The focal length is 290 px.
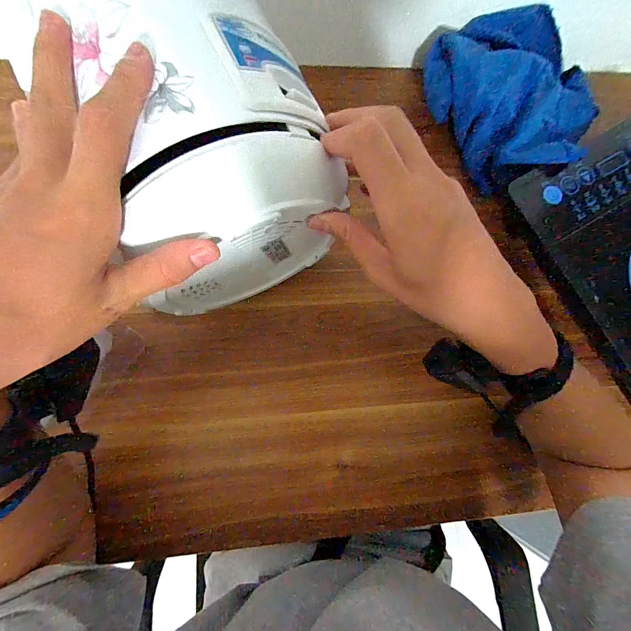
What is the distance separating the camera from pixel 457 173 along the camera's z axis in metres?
0.391

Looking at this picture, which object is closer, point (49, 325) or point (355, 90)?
point (49, 325)

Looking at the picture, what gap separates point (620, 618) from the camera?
0.178 meters

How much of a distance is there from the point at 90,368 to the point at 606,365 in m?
0.535

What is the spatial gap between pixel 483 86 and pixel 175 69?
15.68 inches

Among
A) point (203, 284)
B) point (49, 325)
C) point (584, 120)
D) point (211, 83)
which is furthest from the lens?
point (584, 120)

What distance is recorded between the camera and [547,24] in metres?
0.381

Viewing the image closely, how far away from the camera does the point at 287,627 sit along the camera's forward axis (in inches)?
9.38

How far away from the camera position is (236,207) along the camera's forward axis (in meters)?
0.162

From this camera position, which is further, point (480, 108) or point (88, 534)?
point (480, 108)

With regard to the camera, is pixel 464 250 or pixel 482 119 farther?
pixel 482 119

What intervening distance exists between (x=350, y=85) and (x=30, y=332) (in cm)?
48.1

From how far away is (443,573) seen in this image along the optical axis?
0.429 metres

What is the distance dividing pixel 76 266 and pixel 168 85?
0.348 feet

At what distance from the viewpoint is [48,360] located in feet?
0.466

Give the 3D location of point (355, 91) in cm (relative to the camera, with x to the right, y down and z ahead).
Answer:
(5.7, -31.9, 41.8)

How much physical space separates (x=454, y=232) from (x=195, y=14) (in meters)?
0.191

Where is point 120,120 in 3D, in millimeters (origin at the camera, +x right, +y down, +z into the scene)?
(-93, -92, 138)

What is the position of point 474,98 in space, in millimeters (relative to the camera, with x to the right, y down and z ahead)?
(204, -278, 377)

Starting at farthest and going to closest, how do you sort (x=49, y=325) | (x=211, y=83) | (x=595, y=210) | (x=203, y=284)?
(x=595, y=210), (x=203, y=284), (x=211, y=83), (x=49, y=325)

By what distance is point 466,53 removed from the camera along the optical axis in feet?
1.221

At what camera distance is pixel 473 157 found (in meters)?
0.381

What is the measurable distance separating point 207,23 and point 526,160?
1.224 feet
